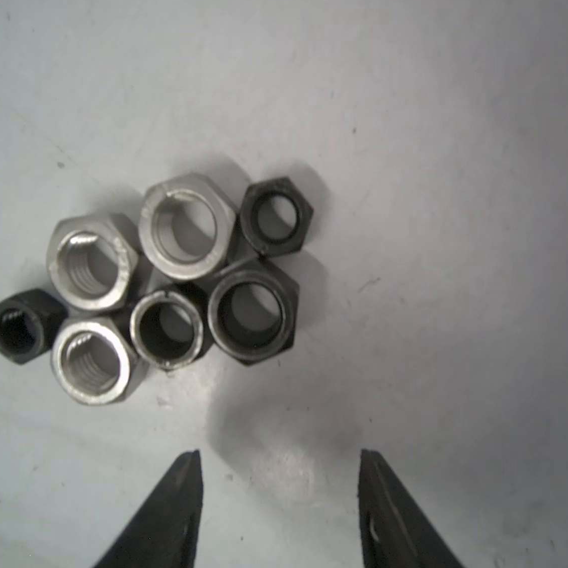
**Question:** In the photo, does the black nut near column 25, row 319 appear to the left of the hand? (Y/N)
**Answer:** Y.

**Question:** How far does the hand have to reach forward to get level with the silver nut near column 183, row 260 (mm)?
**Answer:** Around 19 mm forward.

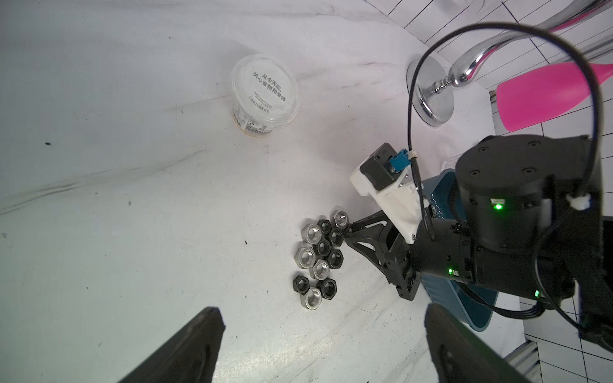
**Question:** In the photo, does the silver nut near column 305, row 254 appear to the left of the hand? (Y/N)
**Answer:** Y.

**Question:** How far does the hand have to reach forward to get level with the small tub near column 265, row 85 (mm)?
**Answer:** Around 180 mm forward.

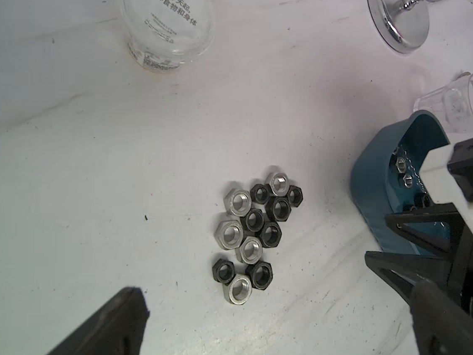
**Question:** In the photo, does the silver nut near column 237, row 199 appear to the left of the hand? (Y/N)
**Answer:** Y.

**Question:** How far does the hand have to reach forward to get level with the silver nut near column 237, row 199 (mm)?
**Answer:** Around 162 mm forward.

